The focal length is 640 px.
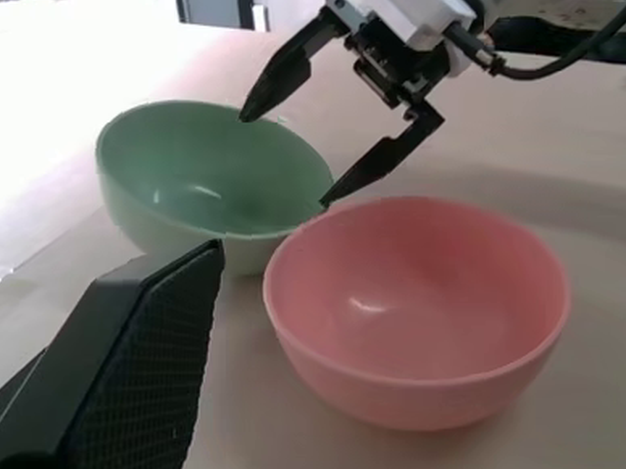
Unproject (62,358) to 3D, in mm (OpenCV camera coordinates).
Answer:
(-26, 13, 70)

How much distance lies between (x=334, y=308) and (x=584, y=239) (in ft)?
0.550

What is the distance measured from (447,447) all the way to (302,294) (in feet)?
0.324

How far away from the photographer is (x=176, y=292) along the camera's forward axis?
0.085 m

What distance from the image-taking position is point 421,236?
335 millimetres

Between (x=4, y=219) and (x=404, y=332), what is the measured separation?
0.282 m

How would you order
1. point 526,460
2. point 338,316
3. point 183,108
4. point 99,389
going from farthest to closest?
1. point 183,108
2. point 338,316
3. point 526,460
4. point 99,389

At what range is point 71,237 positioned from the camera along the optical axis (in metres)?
0.413

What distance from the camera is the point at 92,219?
0.428m

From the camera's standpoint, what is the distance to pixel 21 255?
0.400m

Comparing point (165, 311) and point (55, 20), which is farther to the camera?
point (55, 20)

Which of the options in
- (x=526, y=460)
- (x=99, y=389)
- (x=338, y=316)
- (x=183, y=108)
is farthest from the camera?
(x=183, y=108)

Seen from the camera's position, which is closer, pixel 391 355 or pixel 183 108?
pixel 391 355

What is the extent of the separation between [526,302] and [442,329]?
0.143 ft

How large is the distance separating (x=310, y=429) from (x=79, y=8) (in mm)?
828

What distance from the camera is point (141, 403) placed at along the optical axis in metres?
0.074

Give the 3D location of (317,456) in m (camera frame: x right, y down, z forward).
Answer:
(0.002, 0.089, 0.258)

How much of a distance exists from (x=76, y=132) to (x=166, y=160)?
188 mm

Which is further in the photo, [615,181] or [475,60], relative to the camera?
[615,181]

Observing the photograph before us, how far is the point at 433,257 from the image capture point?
0.334m

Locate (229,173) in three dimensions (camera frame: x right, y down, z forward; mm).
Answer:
(-52, -40, 414)

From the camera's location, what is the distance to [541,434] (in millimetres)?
258

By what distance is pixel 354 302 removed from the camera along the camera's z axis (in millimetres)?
331
